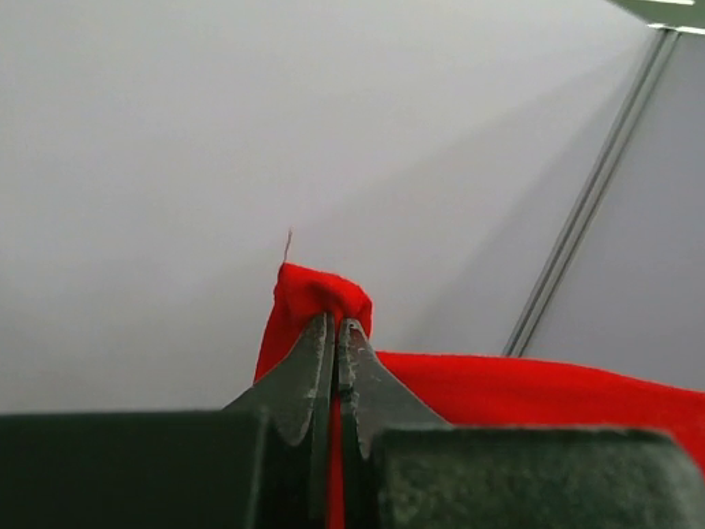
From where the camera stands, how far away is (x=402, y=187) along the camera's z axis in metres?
0.77

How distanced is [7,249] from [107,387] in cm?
22.2

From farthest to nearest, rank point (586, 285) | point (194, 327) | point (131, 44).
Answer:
point (586, 285) > point (194, 327) > point (131, 44)

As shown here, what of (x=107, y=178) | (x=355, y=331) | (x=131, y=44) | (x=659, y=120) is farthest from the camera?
(x=659, y=120)

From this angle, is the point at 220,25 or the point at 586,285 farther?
the point at 586,285

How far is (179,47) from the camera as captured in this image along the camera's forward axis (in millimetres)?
542

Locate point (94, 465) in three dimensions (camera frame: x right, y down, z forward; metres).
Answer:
(-0.016, 0.013, 0.033)

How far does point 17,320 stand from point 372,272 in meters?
0.47

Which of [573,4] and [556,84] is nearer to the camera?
[573,4]

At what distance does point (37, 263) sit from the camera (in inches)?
22.28

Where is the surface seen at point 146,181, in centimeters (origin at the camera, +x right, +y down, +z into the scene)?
(-22.8, -9.2, 58.5)

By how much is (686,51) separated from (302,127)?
656mm

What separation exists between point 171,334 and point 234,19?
388 mm

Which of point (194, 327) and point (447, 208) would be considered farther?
point (447, 208)

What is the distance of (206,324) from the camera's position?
706 mm

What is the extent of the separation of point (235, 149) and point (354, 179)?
0.567 feet

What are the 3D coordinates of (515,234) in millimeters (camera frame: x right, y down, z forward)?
(285, -53, 935)

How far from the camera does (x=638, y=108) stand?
90.7 cm

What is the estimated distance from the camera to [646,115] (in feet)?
2.95

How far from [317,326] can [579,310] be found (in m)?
0.95

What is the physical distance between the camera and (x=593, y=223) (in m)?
0.97

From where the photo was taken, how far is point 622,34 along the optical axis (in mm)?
852

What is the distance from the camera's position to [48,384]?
636 millimetres
